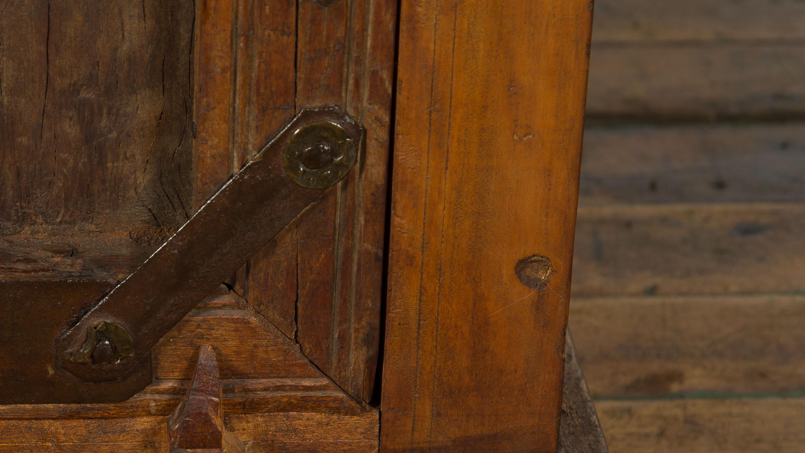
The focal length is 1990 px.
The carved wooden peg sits 36.4 inches from the camera.
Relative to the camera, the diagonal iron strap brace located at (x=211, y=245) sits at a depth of 35.9 inches.
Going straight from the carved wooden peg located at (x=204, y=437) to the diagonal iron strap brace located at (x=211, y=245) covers 3.5 inches.
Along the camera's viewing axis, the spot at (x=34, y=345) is 36.7 inches out.
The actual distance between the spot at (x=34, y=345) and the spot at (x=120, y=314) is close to 1.7 inches.
